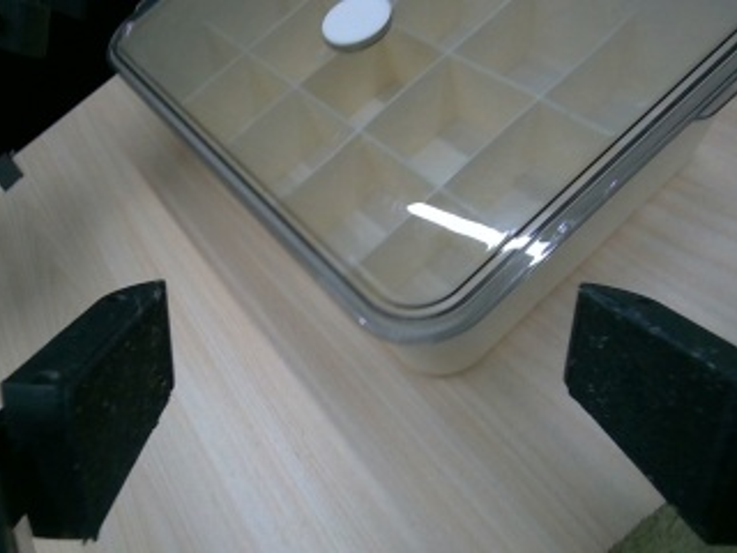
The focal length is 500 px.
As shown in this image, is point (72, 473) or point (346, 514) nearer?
point (72, 473)

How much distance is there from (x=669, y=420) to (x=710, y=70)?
15.6cm

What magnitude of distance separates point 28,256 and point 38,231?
2.2cm

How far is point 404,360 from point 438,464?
0.048 metres

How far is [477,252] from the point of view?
7.12 inches

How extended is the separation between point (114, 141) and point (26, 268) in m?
0.120

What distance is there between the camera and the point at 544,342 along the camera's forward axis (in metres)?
0.236

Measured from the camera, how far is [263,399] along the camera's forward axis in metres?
0.255

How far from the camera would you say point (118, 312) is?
0.252ft

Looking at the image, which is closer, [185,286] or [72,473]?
[72,473]

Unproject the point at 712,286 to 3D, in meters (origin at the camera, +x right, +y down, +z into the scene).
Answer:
(0.148, 0.004, 0.230)

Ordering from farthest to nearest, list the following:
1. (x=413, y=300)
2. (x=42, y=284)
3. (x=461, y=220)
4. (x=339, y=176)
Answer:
(x=42, y=284), (x=339, y=176), (x=461, y=220), (x=413, y=300)

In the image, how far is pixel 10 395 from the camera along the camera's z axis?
5.7 cm

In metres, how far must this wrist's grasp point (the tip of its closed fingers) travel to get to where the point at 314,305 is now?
0.163

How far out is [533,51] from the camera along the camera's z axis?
307mm

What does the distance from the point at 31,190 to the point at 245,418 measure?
0.295 meters

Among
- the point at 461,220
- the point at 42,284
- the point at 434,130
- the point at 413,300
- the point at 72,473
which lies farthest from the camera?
the point at 42,284

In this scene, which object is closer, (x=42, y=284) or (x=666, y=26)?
(x=666, y=26)

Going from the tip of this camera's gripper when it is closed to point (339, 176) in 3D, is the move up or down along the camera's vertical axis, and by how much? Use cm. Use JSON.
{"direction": "up", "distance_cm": 6.0}

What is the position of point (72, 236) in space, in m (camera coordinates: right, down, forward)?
(-0.218, -0.030, 0.350)

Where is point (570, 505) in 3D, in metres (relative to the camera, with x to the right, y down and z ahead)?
(0.079, 0.091, 0.205)

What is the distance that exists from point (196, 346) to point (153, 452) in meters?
0.060

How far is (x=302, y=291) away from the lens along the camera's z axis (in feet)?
0.913

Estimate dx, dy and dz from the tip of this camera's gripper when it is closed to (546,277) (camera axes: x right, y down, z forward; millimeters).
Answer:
(75, -6, 104)

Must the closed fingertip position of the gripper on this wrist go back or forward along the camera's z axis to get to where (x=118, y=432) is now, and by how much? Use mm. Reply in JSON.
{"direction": "back", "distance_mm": 42}

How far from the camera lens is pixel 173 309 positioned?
296 millimetres

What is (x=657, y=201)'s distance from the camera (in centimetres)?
25.3
